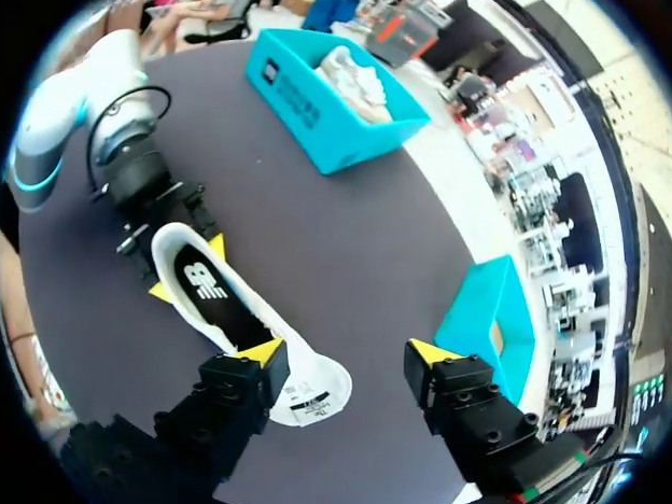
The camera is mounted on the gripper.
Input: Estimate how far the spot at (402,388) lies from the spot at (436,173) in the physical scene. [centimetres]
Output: 242.7
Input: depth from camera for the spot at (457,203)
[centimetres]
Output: 229.8
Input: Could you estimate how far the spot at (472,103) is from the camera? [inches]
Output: 133.4
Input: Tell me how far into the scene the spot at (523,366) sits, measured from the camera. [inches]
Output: 18.4
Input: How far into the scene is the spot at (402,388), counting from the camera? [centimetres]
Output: 37.0
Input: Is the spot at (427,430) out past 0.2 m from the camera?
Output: Yes
